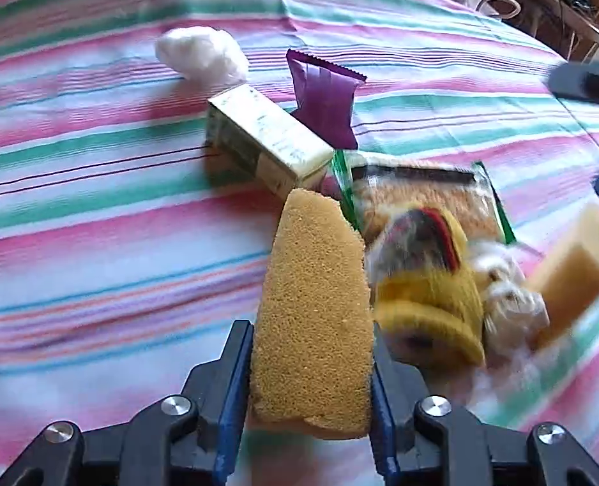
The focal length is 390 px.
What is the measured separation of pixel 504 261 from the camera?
0.191 m

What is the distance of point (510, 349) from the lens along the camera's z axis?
17.2cm

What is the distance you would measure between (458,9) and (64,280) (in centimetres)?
57.9

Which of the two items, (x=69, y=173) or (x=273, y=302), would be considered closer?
(x=273, y=302)

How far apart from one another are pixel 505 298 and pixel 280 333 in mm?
135

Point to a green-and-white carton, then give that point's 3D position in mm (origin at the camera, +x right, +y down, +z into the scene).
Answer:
(265, 136), at (-17, -54, 195)

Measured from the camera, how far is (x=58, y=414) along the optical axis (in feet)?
0.415

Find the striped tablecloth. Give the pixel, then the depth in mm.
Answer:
[58, 229], 171 mm

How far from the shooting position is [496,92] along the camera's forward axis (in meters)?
0.351

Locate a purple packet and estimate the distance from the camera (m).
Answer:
[324,98], 0.226 m

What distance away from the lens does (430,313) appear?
150 millimetres

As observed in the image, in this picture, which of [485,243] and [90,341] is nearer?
[90,341]

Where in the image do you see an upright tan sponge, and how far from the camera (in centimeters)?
(313, 312), 9.5 centimeters

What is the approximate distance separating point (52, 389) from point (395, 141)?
0.253 metres

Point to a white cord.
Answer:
(511,293)

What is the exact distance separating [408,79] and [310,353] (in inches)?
11.72

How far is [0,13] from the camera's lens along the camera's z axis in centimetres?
22.6

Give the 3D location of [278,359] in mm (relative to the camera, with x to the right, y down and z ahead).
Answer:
(-5, 27, 88)

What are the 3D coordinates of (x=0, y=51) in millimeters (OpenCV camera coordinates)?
(-249, -155, 226)

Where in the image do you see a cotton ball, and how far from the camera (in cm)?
(202,50), 22.4 cm

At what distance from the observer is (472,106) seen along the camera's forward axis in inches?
12.58

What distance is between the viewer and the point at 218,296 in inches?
6.89
